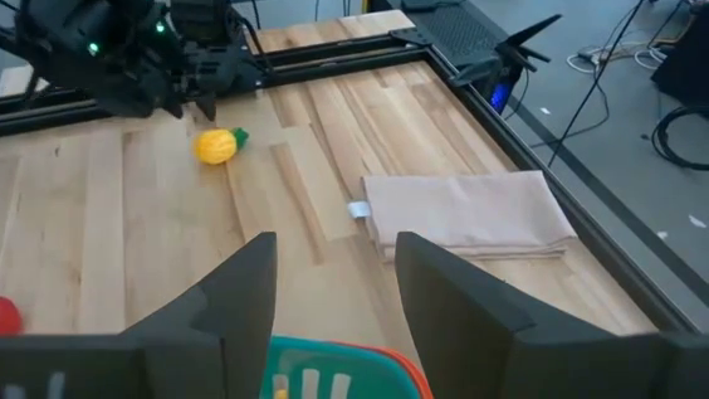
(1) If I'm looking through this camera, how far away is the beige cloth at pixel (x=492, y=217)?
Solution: Roughly 49.4 centimeters.
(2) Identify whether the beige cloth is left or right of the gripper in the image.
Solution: Right.
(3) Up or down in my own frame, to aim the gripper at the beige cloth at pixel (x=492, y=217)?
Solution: Down.
